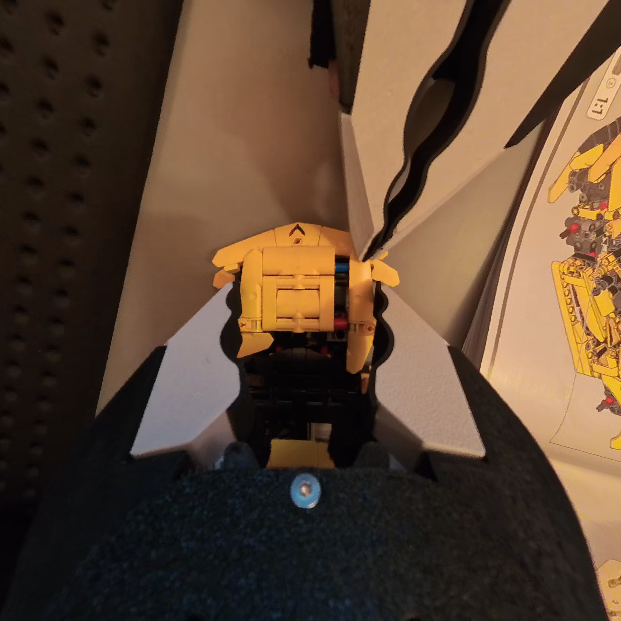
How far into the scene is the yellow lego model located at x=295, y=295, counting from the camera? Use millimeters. 144 mm
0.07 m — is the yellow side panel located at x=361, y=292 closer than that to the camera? no
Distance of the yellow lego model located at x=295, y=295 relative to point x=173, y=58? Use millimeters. 167 mm
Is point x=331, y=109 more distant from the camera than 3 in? yes
